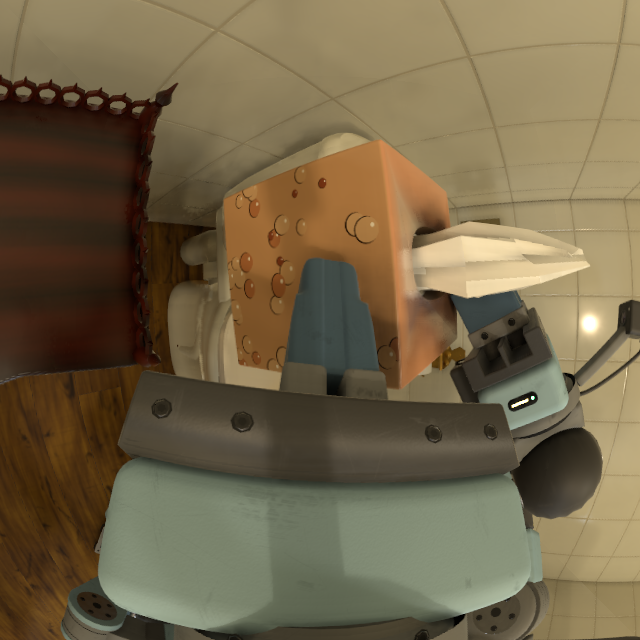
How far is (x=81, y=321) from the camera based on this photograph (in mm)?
185

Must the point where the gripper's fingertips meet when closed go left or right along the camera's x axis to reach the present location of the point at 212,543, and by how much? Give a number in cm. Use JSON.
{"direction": "left", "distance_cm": 2.0}

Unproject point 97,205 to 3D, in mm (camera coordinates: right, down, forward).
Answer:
(-175, -90, 189)

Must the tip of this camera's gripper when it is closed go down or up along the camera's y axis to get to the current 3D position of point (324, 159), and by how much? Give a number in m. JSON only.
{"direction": "up", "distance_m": 0.069}

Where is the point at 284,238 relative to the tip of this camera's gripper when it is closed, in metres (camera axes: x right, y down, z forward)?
(-0.020, -0.033, 0.032)

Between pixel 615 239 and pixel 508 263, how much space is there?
0.97m

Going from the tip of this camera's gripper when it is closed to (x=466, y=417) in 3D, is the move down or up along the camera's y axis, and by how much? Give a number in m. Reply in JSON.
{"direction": "down", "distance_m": 0.035}

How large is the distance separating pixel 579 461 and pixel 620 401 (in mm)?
929

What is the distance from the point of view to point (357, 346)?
88 millimetres

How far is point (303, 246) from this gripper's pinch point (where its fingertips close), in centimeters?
3.8

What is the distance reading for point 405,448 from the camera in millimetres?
62

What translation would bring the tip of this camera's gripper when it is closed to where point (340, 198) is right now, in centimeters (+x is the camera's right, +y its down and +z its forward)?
(0.9, -4.7, 0.7)

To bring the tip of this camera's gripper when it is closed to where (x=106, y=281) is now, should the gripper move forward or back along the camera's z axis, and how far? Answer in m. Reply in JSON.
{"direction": "forward", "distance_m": 0.070}

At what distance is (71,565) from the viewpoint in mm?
565

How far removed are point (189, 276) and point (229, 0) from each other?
95.6 centimetres

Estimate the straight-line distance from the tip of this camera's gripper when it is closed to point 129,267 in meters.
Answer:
0.18

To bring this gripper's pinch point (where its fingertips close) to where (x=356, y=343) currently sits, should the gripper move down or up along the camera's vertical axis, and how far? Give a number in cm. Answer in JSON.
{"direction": "down", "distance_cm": 1.7}

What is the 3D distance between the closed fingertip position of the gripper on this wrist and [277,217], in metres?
0.06

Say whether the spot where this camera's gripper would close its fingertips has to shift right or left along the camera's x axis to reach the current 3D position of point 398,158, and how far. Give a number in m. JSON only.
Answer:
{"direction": "right", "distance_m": 0.037}

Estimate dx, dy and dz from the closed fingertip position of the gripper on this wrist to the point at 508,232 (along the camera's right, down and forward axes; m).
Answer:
(0.096, -0.035, 0.005)
